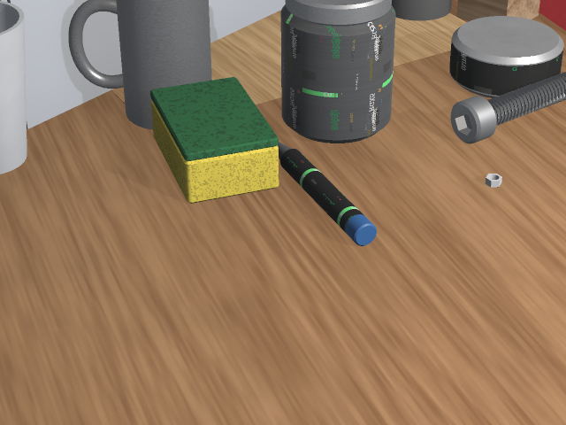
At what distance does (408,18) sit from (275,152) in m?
0.300

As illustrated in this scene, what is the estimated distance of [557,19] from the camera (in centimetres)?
284.4

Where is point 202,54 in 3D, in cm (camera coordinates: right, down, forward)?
(-5.7, -11.2, 85.3)

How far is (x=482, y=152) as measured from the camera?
2.756 ft

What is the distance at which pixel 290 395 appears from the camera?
24.67 inches

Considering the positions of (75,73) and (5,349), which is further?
(75,73)

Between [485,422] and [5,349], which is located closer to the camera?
[485,422]

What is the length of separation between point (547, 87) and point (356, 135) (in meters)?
0.148

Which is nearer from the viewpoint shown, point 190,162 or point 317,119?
point 190,162

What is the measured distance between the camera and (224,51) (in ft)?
3.220

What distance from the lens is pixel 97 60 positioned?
902mm

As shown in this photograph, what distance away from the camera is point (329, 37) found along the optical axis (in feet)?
2.634

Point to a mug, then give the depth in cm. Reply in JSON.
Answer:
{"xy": [149, 49], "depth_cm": 83.5}

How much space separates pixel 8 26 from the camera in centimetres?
81.0

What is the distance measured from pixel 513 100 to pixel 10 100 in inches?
13.77

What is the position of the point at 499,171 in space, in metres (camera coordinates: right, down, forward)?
(0.147, -0.028, 0.818)

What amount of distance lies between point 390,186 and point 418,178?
2.2 cm

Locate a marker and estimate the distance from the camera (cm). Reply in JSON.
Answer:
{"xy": [327, 196], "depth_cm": 76.5}

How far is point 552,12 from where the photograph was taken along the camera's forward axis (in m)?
2.827
